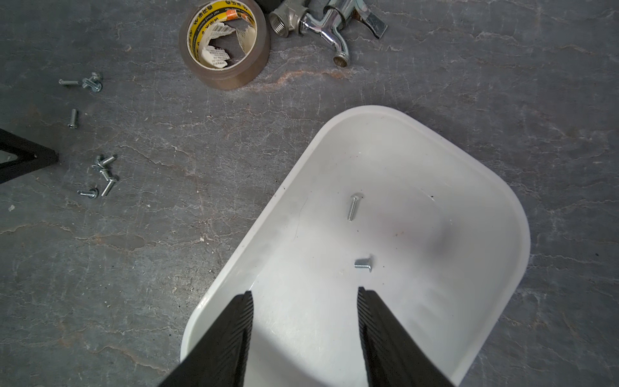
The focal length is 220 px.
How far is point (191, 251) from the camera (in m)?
0.228
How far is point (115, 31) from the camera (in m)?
0.276
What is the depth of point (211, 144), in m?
0.242
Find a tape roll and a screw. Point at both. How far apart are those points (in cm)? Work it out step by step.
Tape roll: pixel (226, 78), depth ≈ 23.1 cm
Screw: pixel (355, 196), depth ≈ 21.6 cm
Gap in the image plane ≈ 17.7 cm
Depth gap = 23.1 - 21.6 = 1.5 cm
Straight-line distance = √(gap in the image plane² + depth gap²) = √(17.7² + 1.5²) = 17.8 cm
